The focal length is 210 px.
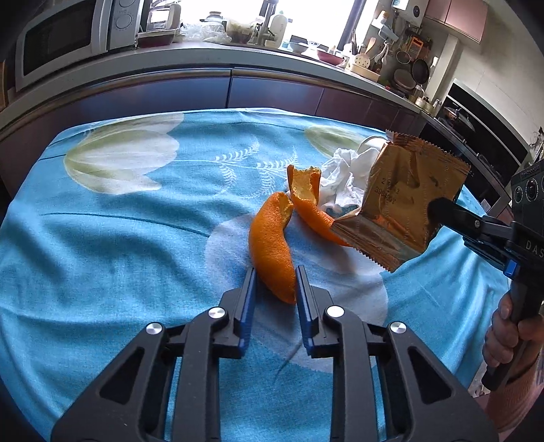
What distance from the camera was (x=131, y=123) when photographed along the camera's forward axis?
0.651 feet

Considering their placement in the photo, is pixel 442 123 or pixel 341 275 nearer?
pixel 341 275

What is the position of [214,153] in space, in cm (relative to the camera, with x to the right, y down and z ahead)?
(-6.2, -7.0, 20.4)

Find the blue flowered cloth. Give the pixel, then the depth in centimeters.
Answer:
[119,238], 11.5 centimeters

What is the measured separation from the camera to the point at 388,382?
0.049 meters

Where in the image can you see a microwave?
[65, 37]

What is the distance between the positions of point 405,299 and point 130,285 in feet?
0.682

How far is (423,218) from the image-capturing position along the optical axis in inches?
4.63

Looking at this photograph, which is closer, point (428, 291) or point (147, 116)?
point (428, 291)

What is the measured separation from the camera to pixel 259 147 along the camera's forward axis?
22.8 centimetres

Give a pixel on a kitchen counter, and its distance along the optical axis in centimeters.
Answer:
[238, 58], 39.5 centimeters

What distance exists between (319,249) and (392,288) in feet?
0.243

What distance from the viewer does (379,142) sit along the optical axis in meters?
0.255

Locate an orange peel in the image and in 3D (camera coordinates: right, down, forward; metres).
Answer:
[272,248], at (-0.001, 0.017, 0.121)

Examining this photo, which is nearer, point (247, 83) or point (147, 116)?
point (147, 116)

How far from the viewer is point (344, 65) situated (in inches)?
38.89

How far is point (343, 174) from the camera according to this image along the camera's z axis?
0.194 meters

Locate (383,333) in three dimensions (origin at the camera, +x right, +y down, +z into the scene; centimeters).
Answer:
(4.8, 4.9, 7.3)

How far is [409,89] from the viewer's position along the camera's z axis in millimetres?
1276

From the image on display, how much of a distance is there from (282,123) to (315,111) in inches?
18.93

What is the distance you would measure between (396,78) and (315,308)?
6.822 feet
